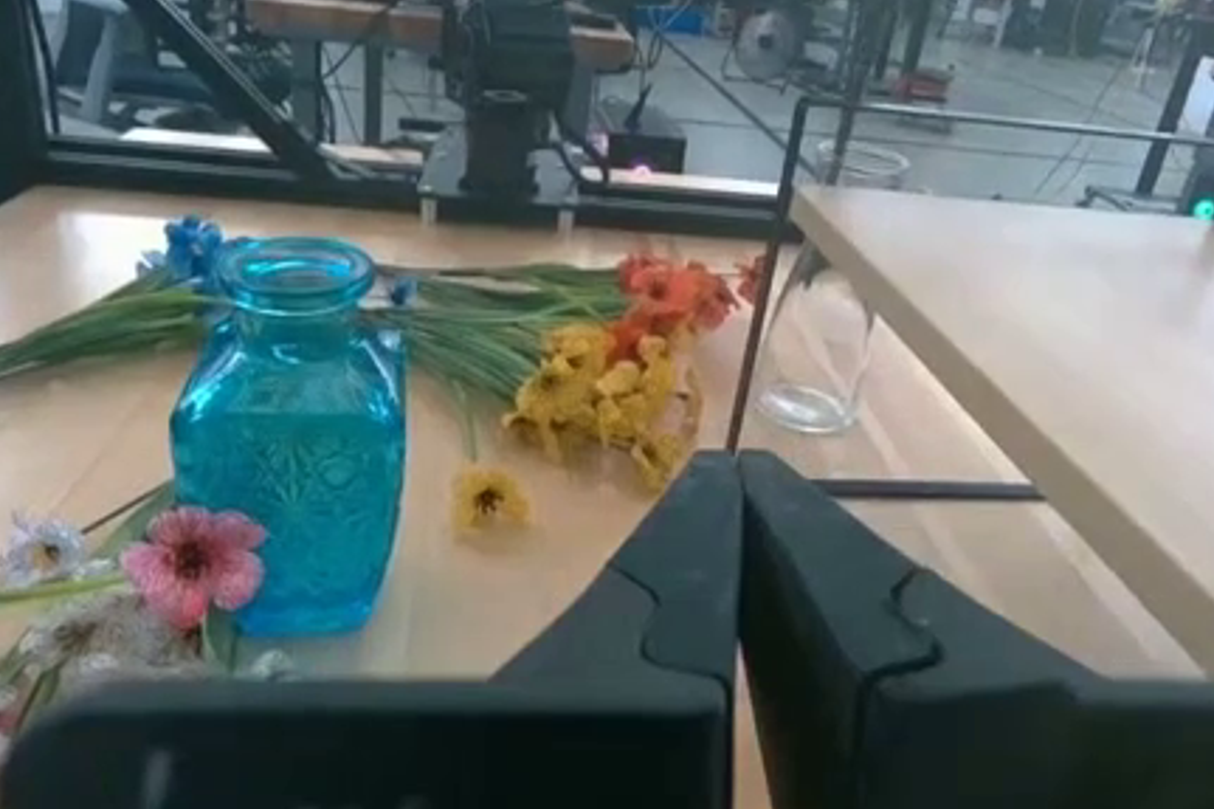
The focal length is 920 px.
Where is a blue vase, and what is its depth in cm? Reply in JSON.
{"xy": [288, 415], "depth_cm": 26.4}
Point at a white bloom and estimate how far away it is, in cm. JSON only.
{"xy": [43, 553], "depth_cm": 31.3}
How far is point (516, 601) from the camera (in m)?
0.338
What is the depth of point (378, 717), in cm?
3.4
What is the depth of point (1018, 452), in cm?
20.1
